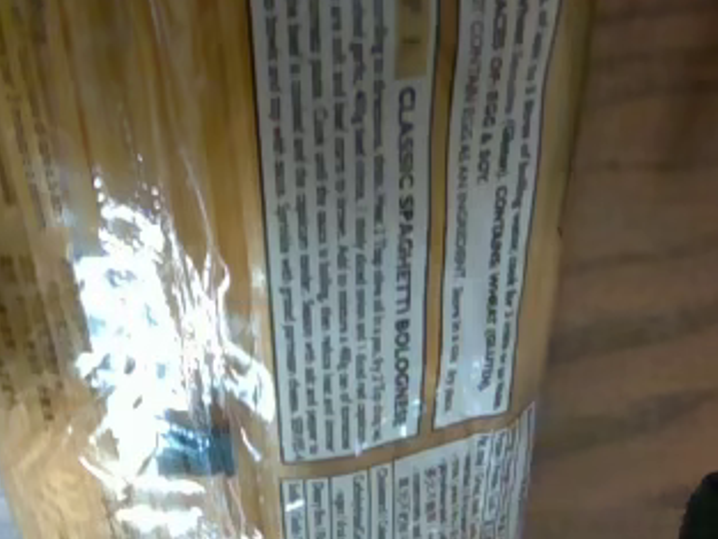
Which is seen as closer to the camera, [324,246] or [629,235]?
[324,246]

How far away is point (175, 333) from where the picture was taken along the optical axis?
0.086m

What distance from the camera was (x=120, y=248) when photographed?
0.264 ft

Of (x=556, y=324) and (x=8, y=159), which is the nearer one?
(x=8, y=159)

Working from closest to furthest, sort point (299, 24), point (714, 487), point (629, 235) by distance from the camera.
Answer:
point (299, 24) → point (714, 487) → point (629, 235)

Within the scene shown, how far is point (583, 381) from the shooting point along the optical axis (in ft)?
0.470

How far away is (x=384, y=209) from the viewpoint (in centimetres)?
8.4

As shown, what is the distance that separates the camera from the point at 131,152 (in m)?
0.075

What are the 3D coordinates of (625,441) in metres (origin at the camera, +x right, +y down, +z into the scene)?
(0.051, 0.034, 0.152)

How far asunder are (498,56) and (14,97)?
5.0 centimetres

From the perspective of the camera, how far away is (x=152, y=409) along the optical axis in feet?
0.299

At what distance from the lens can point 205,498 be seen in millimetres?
100

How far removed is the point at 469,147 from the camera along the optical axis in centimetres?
8.4

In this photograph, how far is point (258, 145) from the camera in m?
0.077

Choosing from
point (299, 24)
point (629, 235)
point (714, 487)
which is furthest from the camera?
point (629, 235)

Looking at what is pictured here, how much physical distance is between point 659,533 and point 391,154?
0.125 meters

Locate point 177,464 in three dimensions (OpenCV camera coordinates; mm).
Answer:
(-24, 26, 96)

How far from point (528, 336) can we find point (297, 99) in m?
0.048

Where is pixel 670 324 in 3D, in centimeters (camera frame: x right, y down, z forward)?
(5.5, 1.0, 13.9)

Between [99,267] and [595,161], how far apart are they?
7.9 cm

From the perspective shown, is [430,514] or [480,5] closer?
[480,5]

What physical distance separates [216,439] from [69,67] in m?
0.049

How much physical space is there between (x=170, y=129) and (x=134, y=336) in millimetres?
26
